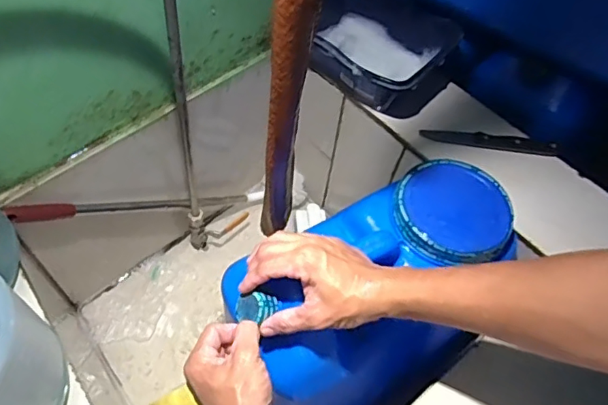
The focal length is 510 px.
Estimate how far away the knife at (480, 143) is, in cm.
68.3
